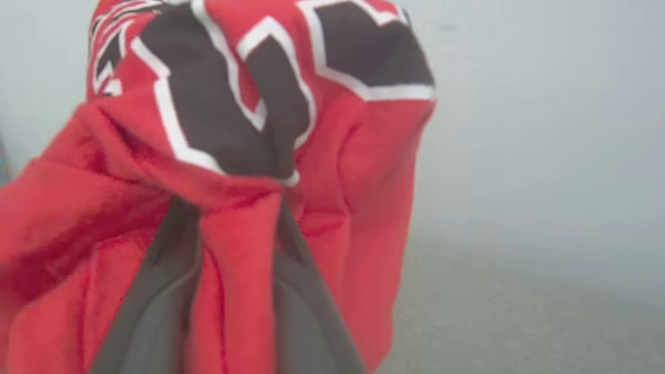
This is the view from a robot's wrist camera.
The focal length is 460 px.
1. What depth would a depth sensor at the camera report for pixel (x=587, y=271)?
The camera is 61.7 centimetres from pixel (x=587, y=271).
2. What's the depth of pixel (x=442, y=52) in this frame?
The camera is 50.7 centimetres from pixel (x=442, y=52).
3. I'd like the distance from the camera to pixel (x=635, y=31).
About 46.4 centimetres from the camera.
4. What is the direct line distance between pixel (x=640, y=145) and pixel (x=635, y=31)?
Estimated: 12.1 centimetres.
5. Where along the depth axis is pixel (x=453, y=76), counting from the camera?
Roughly 51.8 centimetres from the viewpoint.
6. Checking: how far is pixel (x=640, y=145) from my camera right now?
It's roughly 52.2 centimetres from the lens.
